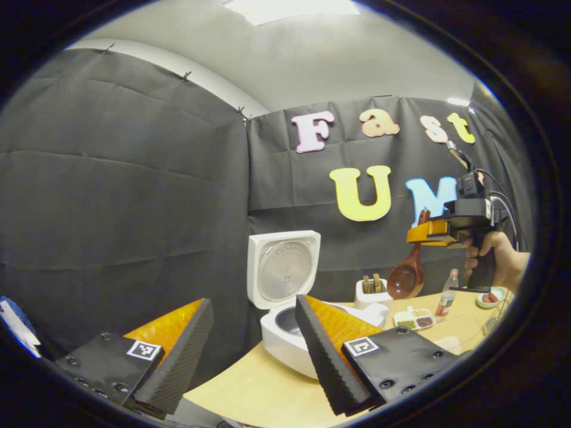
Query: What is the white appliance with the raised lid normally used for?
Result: It is normally used for cooking rice.
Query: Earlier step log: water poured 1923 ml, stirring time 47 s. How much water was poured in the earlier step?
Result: 1923 ml
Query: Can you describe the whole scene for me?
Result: A wrist or hand-held camera looks past two black and orange gripper jaws at a light wooden table holding an open white rice cooker, a toaster, a bottle and some small food containers. On the right, a hand holds another gripper device near a wooden spoon. Dark cloth hangs behind it all, decorated with large colourful letters.
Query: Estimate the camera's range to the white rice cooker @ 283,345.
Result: around 38.5 centimetres
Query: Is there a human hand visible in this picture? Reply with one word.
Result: Yes
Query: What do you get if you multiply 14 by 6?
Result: Multiplying 14 by 6 gives 84.
